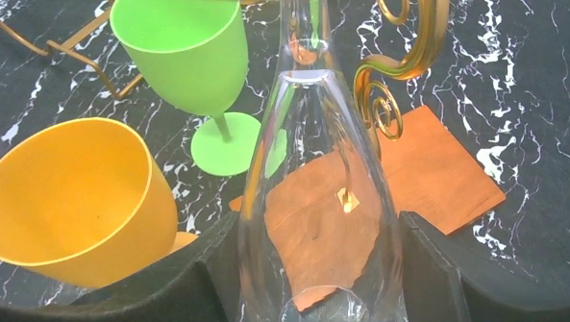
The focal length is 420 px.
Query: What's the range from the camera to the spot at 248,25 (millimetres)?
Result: 508 mm or so.
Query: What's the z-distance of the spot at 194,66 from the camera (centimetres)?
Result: It's 27.4 cm away.
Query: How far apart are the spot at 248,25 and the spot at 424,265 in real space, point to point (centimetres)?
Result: They're about 45.3 cm apart.
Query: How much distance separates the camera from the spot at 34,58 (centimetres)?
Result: It's about 50.7 cm away.
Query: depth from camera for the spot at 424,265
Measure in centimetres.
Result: Its depth is about 10.3 cm.
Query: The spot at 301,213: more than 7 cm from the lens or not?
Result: yes
